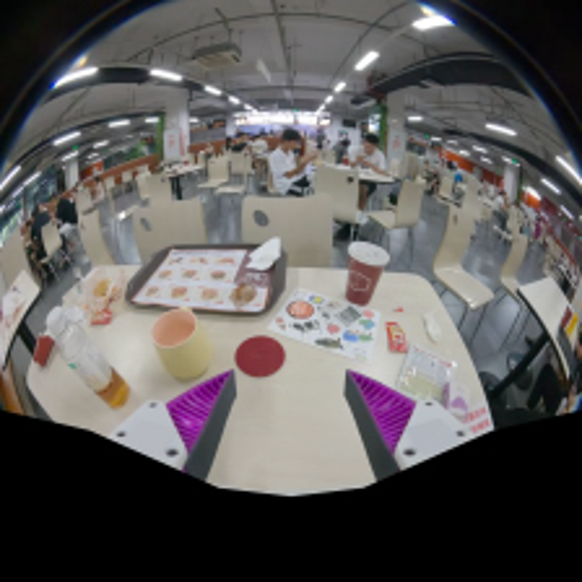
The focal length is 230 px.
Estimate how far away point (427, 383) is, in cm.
33.9
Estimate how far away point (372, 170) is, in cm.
222.6
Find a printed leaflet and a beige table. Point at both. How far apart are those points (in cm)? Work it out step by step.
Printed leaflet: at (331, 323), depth ≈ 46.6 cm
Beige table: at (292, 430), depth ≈ 28.9 cm
Gap in the image plane ≈ 15.9 cm
Depth gap = 46.6 - 28.9 = 17.7 cm
Total distance = √(gap in the image plane² + depth gap²) = √(15.9² + 17.7²) = 23.8 cm
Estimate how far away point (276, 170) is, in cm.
231.0
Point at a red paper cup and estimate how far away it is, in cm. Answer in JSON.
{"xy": [365, 274], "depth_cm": 45.3}
